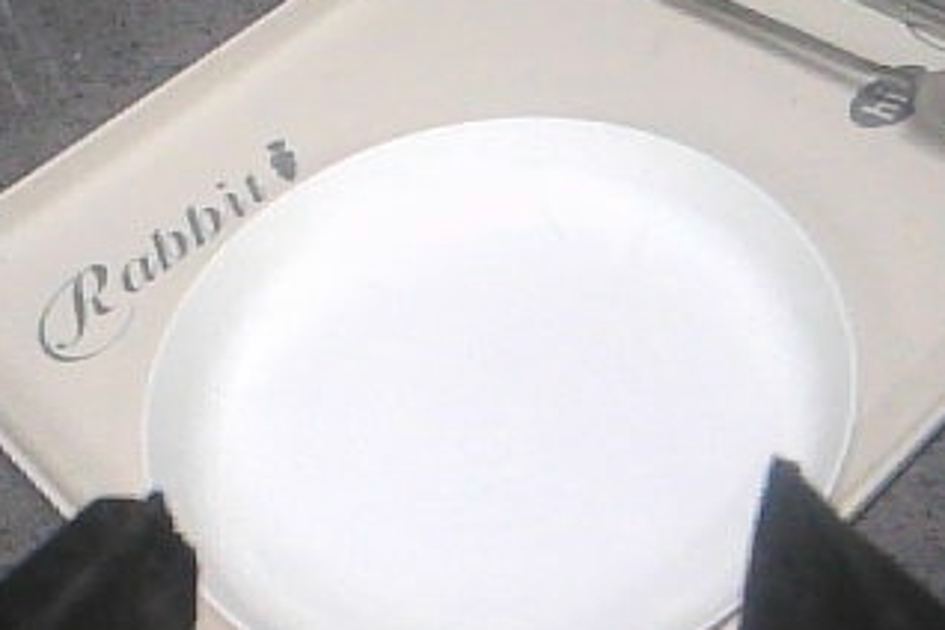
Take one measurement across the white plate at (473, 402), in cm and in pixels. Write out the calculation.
True size ≈ 18.1 cm
Edge pixels: (147, 408), (851, 408)
Apparent size = 851 - 147 = 704 px
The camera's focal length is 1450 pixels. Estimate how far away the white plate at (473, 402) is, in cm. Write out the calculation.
Depth = focal length × true size / apparent size = 1450 × 18.1 / 704 = 37.3 cm
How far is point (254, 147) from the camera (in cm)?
47.4
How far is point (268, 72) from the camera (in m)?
0.498
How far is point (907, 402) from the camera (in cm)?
37.1
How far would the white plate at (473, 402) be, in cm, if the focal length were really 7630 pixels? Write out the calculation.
Depth = focal length × true size / apparent size = 7630 × 18.1 / 704 = 196.2 cm
